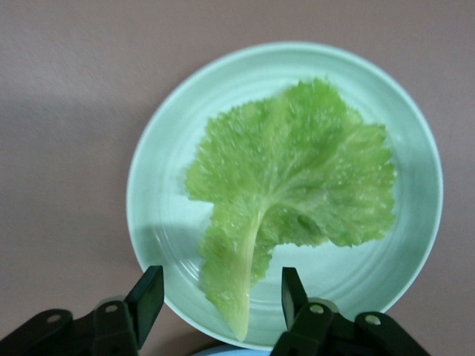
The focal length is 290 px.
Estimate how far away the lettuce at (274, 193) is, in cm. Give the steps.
Actual size ≈ 13.7 cm
Edge pixels: (200, 248), (370, 124)
Size in the image = √((370 - 200)² + (248 - 124)²) = 210 px
Depth = focal length × actual size / size in the image = 290 × 13.7 / 210 = 18.9 cm
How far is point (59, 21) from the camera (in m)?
0.178
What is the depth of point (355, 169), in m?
0.175
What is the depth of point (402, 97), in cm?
17.4
